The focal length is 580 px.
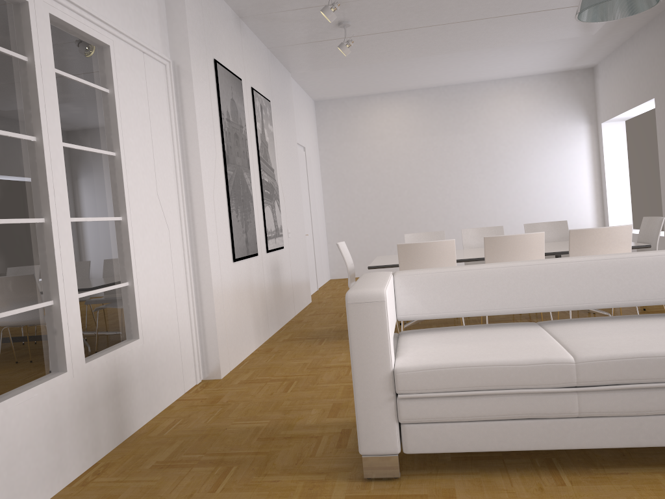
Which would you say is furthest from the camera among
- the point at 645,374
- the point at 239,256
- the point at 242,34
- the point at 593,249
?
the point at 242,34

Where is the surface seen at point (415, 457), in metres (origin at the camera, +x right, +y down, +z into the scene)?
(0.40, 1.06, 2.77)

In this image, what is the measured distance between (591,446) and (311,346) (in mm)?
3286

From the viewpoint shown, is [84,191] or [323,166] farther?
[323,166]

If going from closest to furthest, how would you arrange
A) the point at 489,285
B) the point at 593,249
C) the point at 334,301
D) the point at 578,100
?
1. the point at 489,285
2. the point at 593,249
3. the point at 334,301
4. the point at 578,100

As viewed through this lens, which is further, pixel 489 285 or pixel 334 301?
pixel 334 301

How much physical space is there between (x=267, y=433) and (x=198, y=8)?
341 centimetres

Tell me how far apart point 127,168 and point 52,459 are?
69.5 inches

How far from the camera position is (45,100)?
2.90 meters

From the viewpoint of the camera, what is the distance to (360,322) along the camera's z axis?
2513 mm

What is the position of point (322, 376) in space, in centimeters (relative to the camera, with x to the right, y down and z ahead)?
(-8, 105, 435)

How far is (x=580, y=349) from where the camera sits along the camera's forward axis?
2.48 m

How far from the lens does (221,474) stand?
9.09 ft

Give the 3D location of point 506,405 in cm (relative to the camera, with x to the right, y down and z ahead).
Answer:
(74, 71, 243)

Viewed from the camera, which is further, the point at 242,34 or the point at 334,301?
the point at 334,301

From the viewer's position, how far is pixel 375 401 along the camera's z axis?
252cm

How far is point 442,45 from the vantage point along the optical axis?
24.9ft

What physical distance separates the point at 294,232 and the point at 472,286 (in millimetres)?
4799

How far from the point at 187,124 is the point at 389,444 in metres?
3.00

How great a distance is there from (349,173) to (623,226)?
7117mm

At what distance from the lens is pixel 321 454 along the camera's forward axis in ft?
9.53

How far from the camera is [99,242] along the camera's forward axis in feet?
11.0

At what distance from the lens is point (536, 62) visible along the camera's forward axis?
973 centimetres
